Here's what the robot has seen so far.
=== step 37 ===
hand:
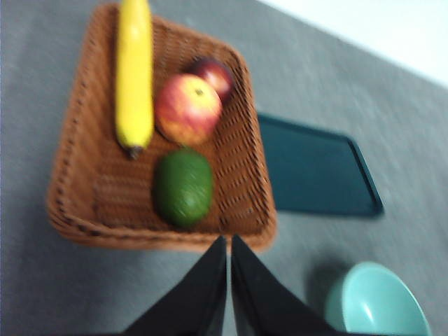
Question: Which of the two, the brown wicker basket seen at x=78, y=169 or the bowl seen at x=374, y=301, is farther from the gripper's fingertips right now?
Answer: bowl

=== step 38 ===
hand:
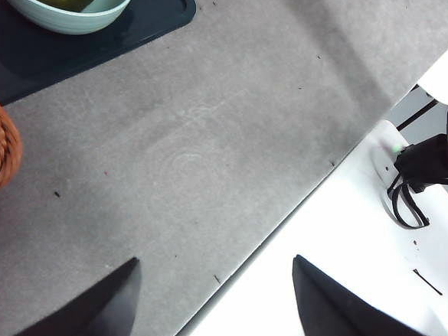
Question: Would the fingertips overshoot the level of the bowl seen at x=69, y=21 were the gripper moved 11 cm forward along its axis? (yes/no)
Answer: no

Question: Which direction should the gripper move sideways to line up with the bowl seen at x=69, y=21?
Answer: left

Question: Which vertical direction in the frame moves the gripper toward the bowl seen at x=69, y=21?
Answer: up

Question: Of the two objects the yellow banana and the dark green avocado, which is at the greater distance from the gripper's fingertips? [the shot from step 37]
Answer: yellow banana

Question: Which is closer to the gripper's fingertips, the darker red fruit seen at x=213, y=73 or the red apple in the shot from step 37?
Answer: red apple

